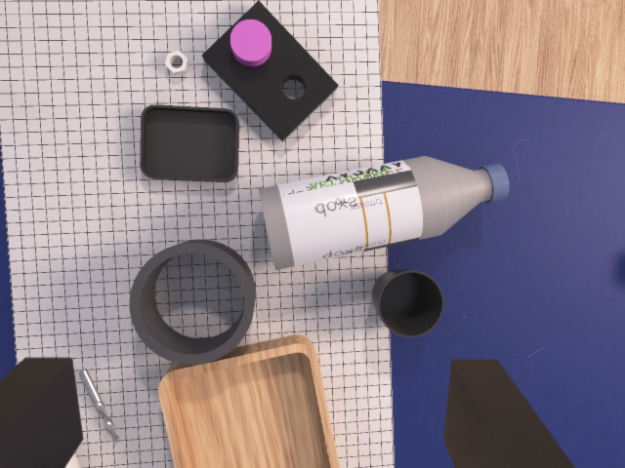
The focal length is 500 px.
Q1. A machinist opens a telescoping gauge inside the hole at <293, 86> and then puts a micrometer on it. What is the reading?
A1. 2.0 cm.

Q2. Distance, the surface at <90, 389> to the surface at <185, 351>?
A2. 9.7 cm.

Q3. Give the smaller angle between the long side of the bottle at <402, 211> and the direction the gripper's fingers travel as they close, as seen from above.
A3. 12°.

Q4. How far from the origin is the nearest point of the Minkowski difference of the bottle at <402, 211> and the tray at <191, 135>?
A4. 2.5 cm.

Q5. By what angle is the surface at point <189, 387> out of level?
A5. 0°.

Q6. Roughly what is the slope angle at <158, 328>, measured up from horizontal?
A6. 90°.

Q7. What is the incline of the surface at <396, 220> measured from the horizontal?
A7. 22°.

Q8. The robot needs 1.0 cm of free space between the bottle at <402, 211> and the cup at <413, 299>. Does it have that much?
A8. Yes.

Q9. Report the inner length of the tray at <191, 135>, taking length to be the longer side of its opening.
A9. 7.3 cm.

